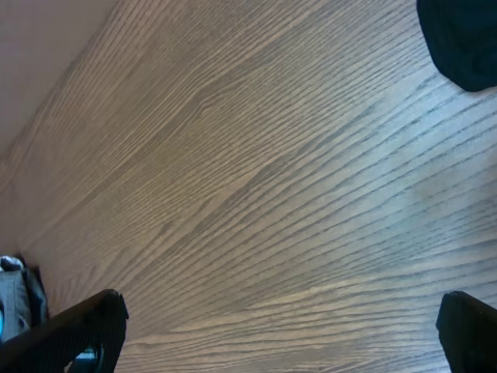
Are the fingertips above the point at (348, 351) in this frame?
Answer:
yes
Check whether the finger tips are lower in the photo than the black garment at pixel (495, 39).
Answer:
yes
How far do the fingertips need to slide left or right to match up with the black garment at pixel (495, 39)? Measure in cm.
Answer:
right by 12.1 centimetres
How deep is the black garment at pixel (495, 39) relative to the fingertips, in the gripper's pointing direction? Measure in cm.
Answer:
roughly 13.5 centimetres
